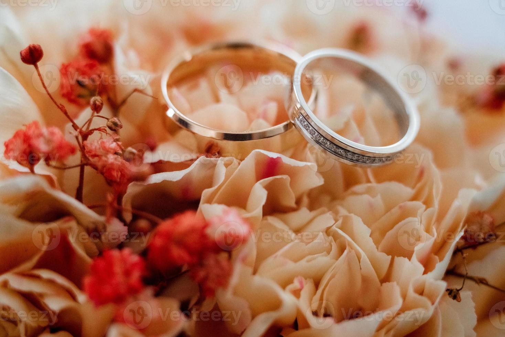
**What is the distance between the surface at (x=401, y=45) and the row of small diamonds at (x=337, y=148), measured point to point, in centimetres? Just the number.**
3.6

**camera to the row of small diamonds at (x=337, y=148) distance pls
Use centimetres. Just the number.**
9.4

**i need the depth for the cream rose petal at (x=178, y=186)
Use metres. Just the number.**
0.085

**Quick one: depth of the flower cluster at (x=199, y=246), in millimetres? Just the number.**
73

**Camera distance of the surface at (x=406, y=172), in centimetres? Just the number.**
9.8

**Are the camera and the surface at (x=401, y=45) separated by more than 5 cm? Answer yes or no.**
yes

